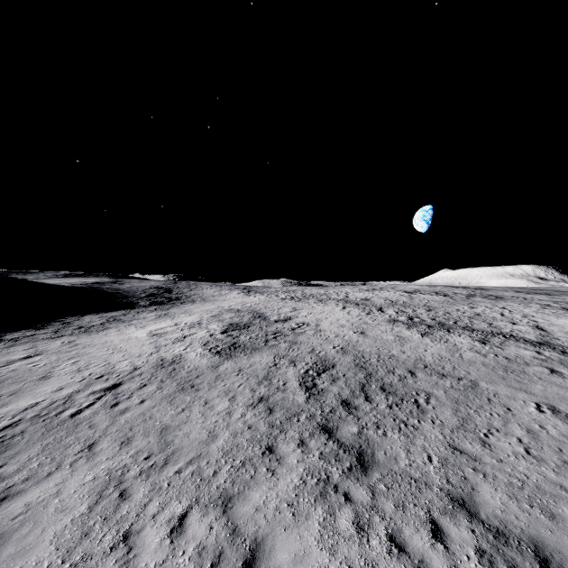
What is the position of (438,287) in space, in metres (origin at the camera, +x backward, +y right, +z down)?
(-67.57, 36.10, 0.94)

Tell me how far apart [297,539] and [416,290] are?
5882 cm

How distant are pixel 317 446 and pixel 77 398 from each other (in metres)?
10.6

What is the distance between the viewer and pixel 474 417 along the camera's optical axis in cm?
1064

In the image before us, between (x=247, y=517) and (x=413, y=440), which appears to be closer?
(x=247, y=517)

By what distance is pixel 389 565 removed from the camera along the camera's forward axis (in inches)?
225

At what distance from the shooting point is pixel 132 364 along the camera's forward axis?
16.6 meters

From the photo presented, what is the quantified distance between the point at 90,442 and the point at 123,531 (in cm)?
421

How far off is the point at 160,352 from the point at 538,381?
817 inches

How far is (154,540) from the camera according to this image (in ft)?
20.6

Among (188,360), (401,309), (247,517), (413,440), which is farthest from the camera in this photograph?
(401,309)

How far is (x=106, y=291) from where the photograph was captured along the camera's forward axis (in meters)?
54.2

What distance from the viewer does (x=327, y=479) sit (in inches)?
312

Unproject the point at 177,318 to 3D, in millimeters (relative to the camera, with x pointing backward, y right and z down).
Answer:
(-34346, -12762, 4241)

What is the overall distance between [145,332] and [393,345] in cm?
2115

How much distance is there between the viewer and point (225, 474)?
26.7ft

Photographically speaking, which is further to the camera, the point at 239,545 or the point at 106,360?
the point at 106,360

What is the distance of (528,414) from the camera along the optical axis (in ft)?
35.4

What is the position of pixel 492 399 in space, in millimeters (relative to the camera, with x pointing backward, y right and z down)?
(-11893, 8584, 4804)

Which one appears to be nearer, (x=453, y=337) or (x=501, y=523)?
(x=501, y=523)

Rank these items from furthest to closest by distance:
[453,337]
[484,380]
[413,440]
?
[453,337] → [484,380] → [413,440]

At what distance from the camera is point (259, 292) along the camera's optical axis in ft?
218

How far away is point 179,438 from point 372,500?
6282mm
